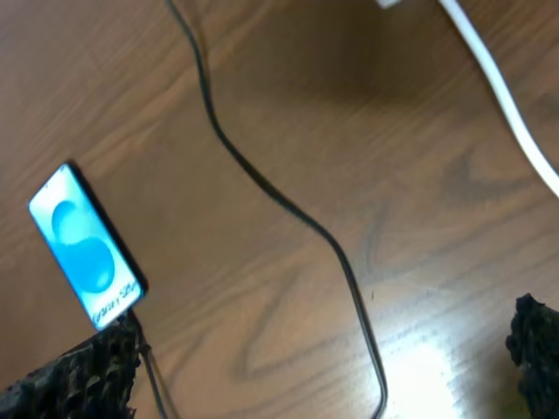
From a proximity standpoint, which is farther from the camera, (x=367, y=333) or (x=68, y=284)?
(x=68, y=284)

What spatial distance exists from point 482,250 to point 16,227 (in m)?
0.47

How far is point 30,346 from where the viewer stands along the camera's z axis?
0.43 metres

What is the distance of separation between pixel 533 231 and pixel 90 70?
0.42 m

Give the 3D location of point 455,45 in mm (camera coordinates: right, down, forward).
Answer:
(127, -117, 260)

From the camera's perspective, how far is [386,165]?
0.28 metres

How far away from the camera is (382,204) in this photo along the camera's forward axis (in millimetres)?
282

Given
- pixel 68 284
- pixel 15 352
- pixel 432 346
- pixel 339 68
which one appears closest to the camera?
pixel 432 346

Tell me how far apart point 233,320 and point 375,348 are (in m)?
0.12

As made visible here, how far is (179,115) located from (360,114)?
165mm

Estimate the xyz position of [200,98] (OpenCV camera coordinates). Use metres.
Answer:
(-0.069, -0.099, 0.340)

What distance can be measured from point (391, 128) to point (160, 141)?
21.0cm

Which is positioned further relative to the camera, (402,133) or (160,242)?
(160,242)

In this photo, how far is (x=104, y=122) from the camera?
1.255ft

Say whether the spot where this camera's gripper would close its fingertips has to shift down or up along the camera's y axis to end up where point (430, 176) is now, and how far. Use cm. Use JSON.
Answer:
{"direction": "up", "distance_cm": 5.9}

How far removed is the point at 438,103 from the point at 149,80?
0.847ft

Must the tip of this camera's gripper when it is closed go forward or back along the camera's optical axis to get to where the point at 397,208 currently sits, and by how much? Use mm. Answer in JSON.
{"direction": "forward", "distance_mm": 184}

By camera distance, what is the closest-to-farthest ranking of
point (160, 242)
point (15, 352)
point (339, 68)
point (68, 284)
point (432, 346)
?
1. point (432, 346)
2. point (339, 68)
3. point (160, 242)
4. point (68, 284)
5. point (15, 352)

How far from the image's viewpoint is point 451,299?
0.872 ft

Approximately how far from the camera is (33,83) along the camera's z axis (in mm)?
418

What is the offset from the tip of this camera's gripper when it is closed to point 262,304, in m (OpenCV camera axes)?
(-0.021, 0.046, 0.228)

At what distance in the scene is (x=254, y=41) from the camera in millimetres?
319

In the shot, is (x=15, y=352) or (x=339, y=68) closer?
(x=339, y=68)

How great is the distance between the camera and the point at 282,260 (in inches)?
12.39

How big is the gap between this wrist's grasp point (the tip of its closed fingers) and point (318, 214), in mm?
211

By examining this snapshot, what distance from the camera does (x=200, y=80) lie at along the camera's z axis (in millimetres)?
338

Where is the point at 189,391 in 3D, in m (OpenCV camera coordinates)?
(-0.082, 0.168, 0.353)
